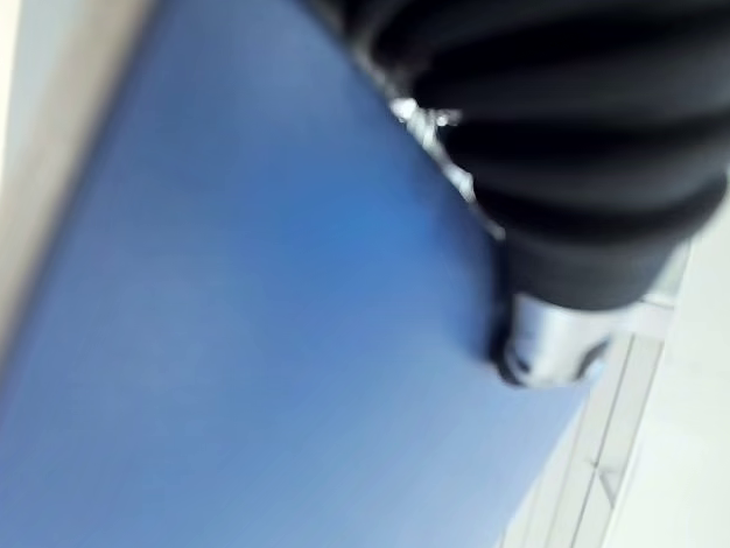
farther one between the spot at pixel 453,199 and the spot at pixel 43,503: the spot at pixel 453,199
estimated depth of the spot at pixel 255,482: 3.1 in
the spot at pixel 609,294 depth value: 2.4 in
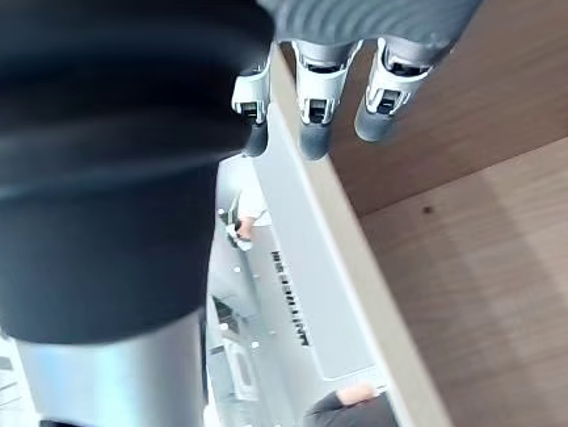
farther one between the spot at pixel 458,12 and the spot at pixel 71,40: the spot at pixel 458,12
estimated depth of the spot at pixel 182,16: 2.2 in
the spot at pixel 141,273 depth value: 2.8 in
